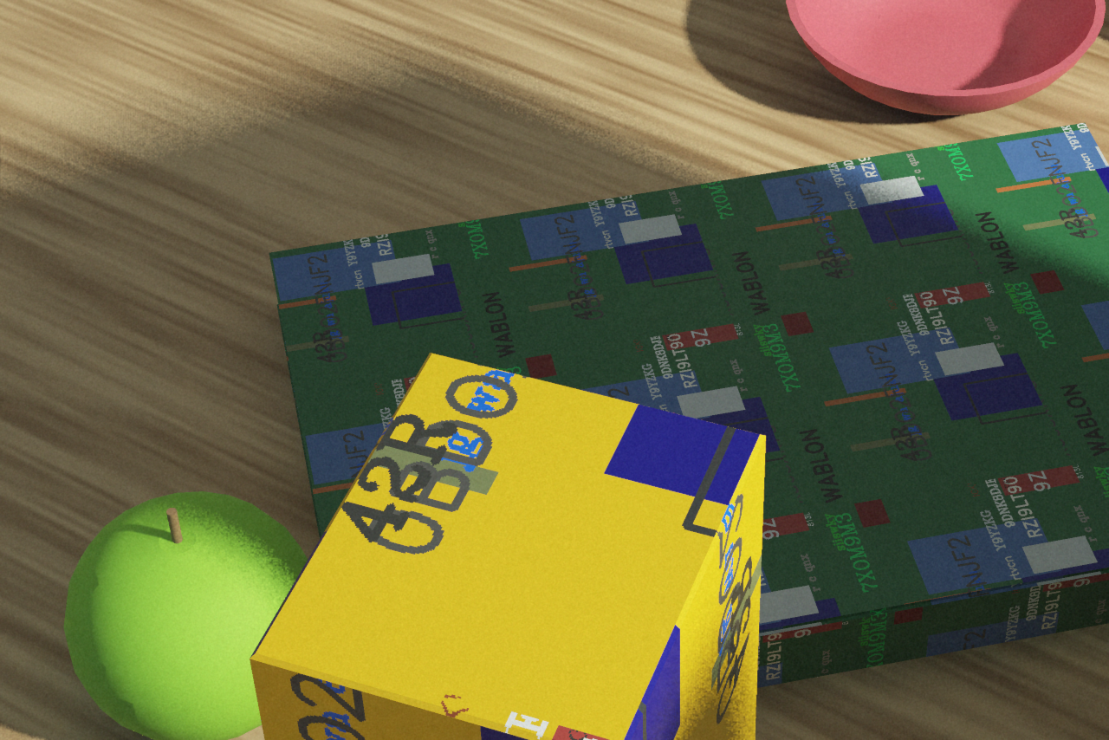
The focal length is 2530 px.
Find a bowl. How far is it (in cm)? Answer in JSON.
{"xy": [948, 48], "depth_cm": 82.5}
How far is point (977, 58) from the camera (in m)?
0.82
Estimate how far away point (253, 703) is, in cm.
61.3
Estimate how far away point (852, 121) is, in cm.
80.6
